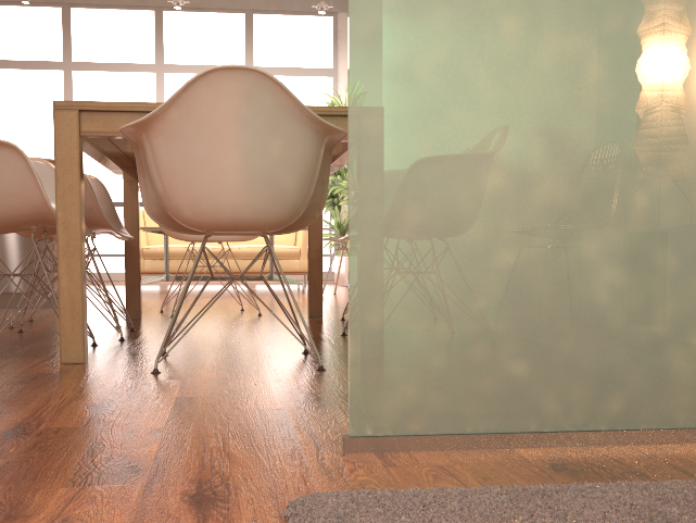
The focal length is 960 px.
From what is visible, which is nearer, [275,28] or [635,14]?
[635,14]

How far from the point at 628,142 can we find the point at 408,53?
0.42 metres

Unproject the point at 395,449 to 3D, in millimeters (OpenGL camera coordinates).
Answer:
(83, -329, -1656)

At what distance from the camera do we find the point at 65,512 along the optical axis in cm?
127

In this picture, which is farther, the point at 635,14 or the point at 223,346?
the point at 223,346

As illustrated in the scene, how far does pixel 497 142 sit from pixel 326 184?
1.58m

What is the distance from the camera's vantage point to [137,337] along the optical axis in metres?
3.94

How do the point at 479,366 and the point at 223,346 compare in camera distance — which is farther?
the point at 223,346

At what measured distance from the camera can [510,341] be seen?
66.6 inches

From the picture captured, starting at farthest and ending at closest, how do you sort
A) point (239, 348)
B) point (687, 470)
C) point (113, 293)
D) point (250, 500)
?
point (113, 293) → point (239, 348) → point (687, 470) → point (250, 500)

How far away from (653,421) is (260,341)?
2.21m

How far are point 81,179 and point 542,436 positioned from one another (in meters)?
1.87

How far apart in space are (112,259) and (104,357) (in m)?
8.15

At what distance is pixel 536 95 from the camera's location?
169 centimetres

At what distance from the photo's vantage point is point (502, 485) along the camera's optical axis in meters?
1.41

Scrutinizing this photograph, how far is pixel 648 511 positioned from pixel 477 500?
0.22 m

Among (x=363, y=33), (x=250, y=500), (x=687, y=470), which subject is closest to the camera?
(x=250, y=500)

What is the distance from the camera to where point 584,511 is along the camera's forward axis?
120 cm

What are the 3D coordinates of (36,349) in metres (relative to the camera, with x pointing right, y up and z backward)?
(-1.12, -0.32, -3.45)

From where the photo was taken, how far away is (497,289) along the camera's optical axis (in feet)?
5.53

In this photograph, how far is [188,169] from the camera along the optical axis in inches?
110

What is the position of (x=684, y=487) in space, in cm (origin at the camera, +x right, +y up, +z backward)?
(47, -31, -131)

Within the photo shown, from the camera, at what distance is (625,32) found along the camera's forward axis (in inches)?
67.3
